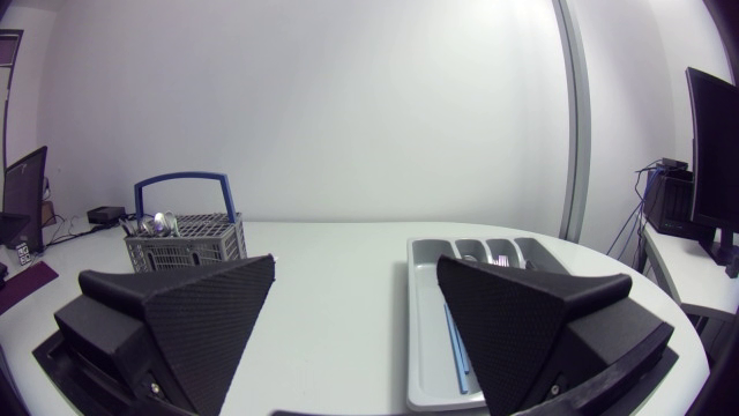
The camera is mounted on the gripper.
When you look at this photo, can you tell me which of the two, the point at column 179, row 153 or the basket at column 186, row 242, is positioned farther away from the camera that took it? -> The point at column 179, row 153.
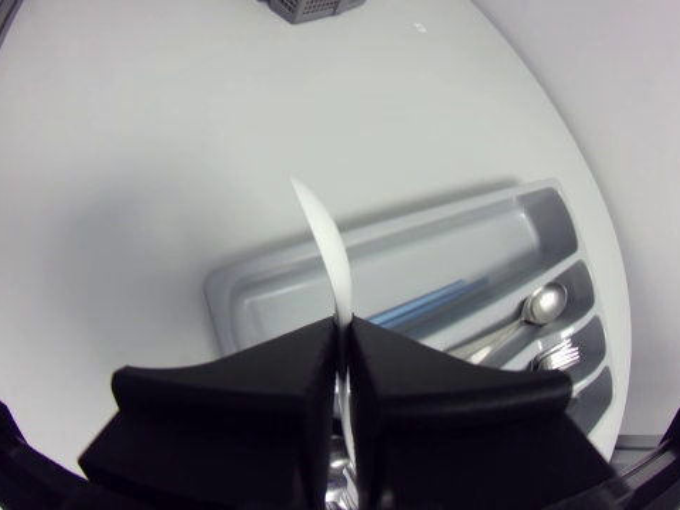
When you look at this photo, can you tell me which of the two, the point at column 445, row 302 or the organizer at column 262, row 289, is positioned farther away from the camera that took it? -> The point at column 445, row 302.
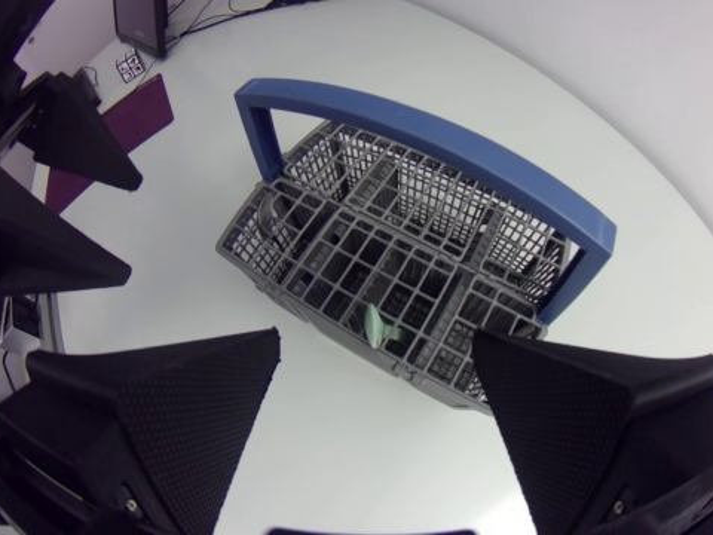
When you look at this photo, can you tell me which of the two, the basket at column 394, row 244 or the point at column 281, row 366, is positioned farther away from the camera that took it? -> The point at column 281, row 366.
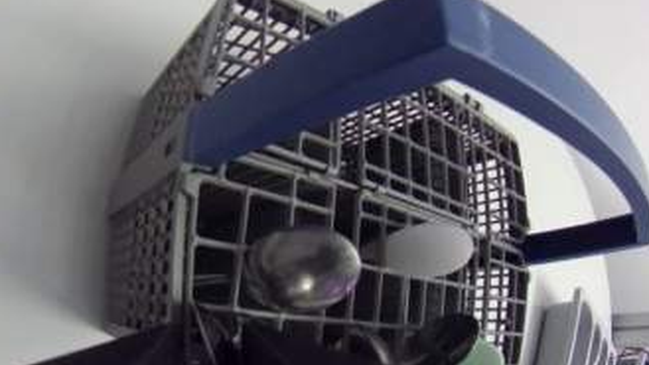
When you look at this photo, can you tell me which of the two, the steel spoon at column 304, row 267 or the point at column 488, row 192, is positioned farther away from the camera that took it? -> The point at column 488, row 192.
